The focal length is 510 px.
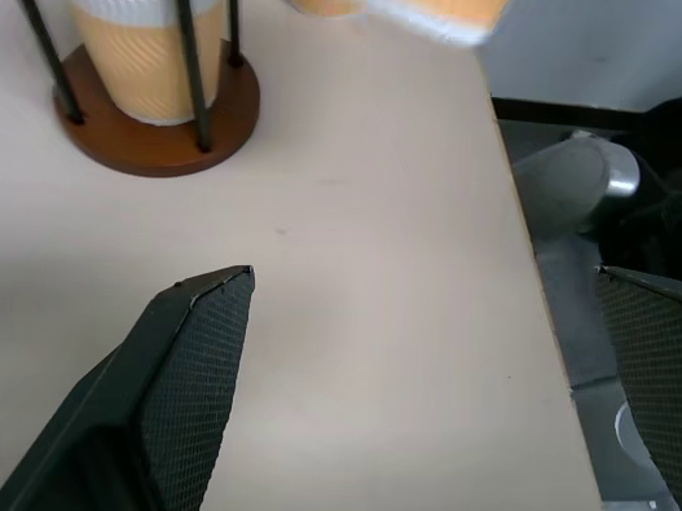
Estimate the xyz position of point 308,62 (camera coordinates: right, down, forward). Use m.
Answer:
(-0.020, -0.121, 0.317)

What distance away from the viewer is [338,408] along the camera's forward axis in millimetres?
229

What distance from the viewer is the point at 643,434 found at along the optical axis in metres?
0.083

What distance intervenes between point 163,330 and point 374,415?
0.173 meters

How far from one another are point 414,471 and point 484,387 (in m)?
0.053

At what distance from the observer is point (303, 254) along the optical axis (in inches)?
10.19

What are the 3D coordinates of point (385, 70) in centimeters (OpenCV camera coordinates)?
(2.9, -12.0, 32.7)

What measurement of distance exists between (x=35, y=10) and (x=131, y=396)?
0.679 ft

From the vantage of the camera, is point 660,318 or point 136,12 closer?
point 660,318

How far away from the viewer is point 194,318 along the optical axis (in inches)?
3.03

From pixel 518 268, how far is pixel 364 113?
12.9 cm

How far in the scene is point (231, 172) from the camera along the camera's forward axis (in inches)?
10.71

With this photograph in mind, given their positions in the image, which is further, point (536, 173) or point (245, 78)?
point (536, 173)

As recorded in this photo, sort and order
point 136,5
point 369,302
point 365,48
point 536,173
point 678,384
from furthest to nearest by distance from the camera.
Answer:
point 536,173 > point 365,48 > point 369,302 > point 136,5 > point 678,384

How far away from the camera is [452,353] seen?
0.821 feet

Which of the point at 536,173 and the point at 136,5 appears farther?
the point at 536,173

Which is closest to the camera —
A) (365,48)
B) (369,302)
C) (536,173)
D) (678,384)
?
(678,384)

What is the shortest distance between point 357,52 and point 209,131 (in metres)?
0.128

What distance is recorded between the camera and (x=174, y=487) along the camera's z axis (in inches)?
2.75

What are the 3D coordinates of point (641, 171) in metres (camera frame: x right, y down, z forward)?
(0.262, -0.073, 0.426)

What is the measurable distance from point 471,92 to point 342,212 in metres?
0.136

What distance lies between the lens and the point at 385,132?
0.997 feet

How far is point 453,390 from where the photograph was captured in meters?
0.242
